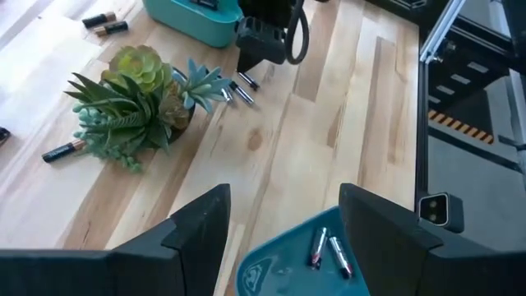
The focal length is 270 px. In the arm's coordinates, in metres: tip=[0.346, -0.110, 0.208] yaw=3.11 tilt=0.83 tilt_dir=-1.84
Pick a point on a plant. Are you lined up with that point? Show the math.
Plant: at (125, 117)
Spot straight below the gripper: (225, 249)
Error right in the image ~ -0.108 m
Error up in the image ~ 0.099 m
Image right, in the arm's axes = (cos(yaw), sin(yaw)) = (cos(3.11), sin(3.11)) = (-1.000, 0.032)
Image up, in the arm's axes = (-sin(yaw), cos(yaw)) = (-0.032, -1.000)
Move = error right * image right + error up * image up = -0.108 * (-1.000, 0.032) + 0.099 * (-0.032, -1.000) = (0.105, -0.102) m
Goal = tip + move = (0.346, -0.110) + (0.105, -0.102) = (0.451, -0.212) m
Length of the move = sqrt(0.105**2 + (-0.102)**2) = 0.146 m
Lined up (within 0.02 m)? 0.146 >= 0.02, so no
